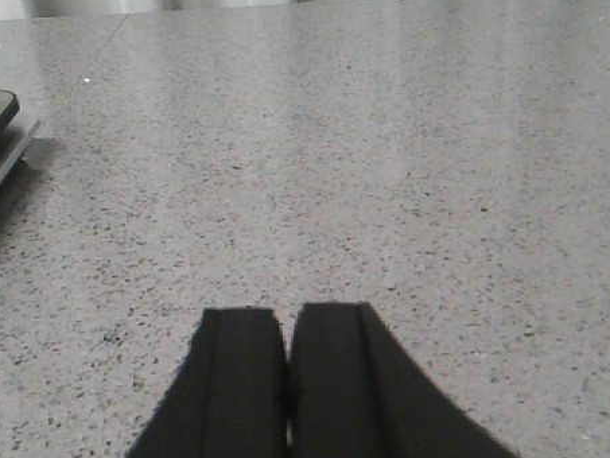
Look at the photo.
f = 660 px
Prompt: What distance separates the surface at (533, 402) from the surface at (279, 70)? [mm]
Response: 335 millimetres

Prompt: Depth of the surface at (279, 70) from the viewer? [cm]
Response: 48.8 centimetres

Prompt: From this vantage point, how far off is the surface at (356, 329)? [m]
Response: 0.099 metres

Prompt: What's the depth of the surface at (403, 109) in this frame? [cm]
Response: 41.3 centimetres

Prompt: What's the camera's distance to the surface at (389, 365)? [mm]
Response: 87 millimetres

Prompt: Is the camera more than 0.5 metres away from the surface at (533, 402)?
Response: no

